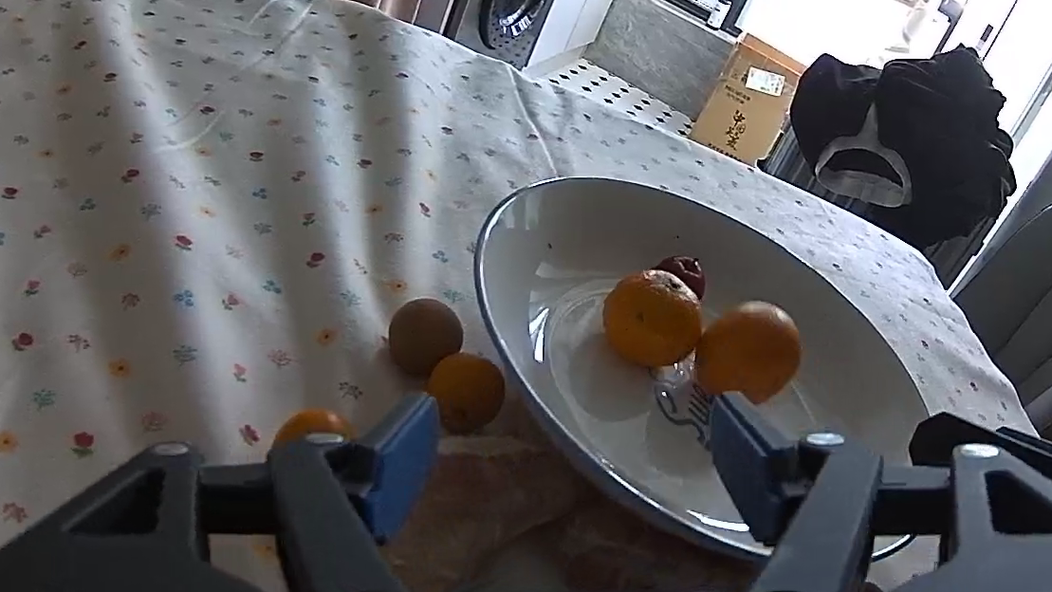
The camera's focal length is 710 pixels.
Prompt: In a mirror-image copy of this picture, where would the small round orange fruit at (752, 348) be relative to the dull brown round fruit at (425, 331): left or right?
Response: left

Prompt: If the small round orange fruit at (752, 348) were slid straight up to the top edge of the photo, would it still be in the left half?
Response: no

